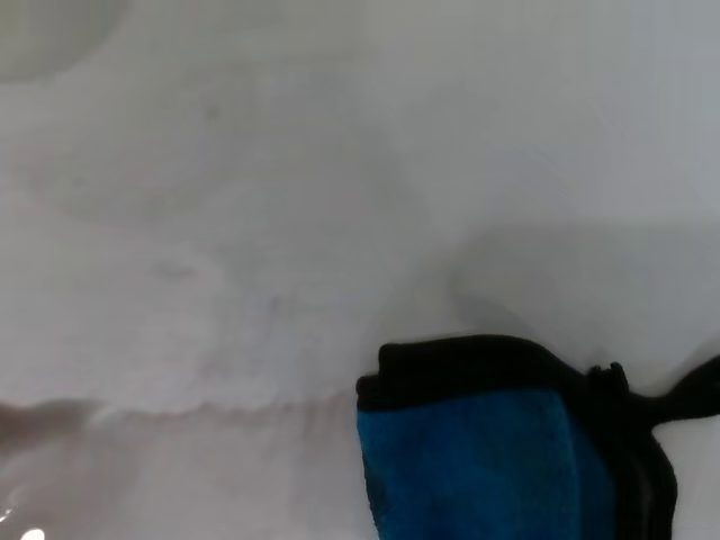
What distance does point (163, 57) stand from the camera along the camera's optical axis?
21.6cm

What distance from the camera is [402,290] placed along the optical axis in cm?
21.2

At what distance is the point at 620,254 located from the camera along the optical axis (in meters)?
0.225

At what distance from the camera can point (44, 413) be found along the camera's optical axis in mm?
191

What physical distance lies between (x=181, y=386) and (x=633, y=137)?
169 millimetres

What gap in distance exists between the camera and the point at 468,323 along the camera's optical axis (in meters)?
0.214

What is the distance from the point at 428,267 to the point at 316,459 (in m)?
0.068

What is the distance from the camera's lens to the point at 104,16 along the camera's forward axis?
0.709ft

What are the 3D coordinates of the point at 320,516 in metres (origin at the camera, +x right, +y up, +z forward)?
(-0.014, -0.071, 0.197)

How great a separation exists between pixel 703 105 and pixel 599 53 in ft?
0.135

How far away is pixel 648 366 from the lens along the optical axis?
0.726 ft

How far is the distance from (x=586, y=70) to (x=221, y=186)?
131 millimetres

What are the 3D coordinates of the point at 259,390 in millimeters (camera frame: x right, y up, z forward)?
(-32, -35, 201)

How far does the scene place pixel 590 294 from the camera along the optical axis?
22.1cm
